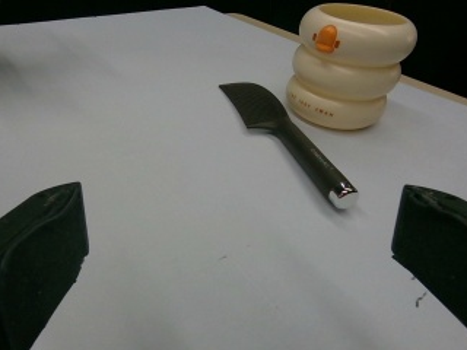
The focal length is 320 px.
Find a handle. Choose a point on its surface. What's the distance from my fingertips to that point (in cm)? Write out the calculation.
Where the fingertips would meet: at (237, 193), depth ≈ 11.2 cm
Handle: at (330, 180), depth ≈ 22.7 cm
Ahead = object depth − fingertip depth = 22.7 − 11.2 = 11.5 cm
Right of the fingertips ≈ 7.6 cm
Down from the fingertips ≈ -0.2 cm
Straight-line distance = √(ahead² + right² + down²) = √(11.5² + 7.6² + (-0.2)²) = 13.8 cm
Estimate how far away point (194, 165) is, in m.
0.26
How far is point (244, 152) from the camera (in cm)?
27.9
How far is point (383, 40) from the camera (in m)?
0.26
